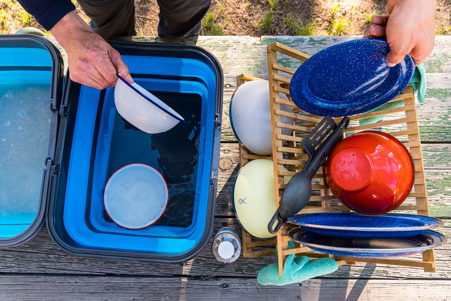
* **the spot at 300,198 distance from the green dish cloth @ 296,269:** 0.144 meters.
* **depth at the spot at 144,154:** 0.867 meters.
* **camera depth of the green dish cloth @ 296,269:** 0.625 meters.
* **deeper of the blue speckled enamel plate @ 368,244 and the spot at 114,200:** The spot at 114,200.
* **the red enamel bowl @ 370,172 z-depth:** 0.558 meters.
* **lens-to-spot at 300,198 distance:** 0.595 meters.
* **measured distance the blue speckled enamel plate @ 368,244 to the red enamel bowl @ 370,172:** 0.121 meters.
